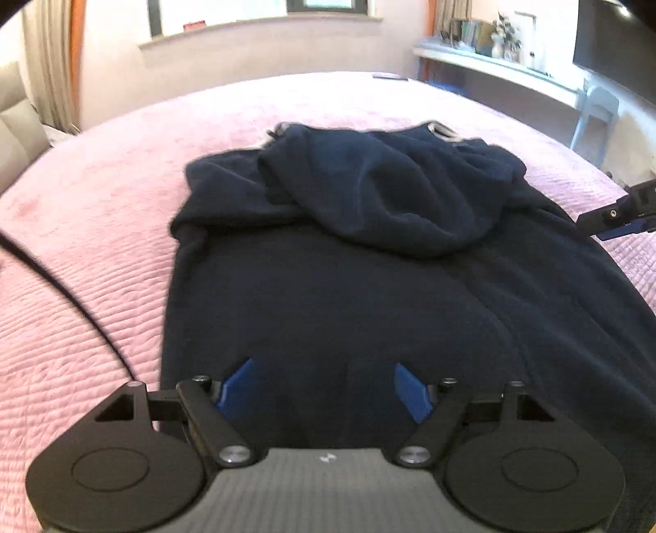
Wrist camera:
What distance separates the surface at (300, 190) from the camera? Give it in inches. It's about 11.2 in away.
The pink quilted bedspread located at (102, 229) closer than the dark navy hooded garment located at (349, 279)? no
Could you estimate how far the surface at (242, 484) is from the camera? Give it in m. I'd say 0.051 m.
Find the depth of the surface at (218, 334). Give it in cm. 20.3 cm, roughly.
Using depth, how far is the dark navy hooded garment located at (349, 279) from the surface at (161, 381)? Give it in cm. Approximately 15.8 cm.
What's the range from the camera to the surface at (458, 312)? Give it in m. 0.213 m, roughly.
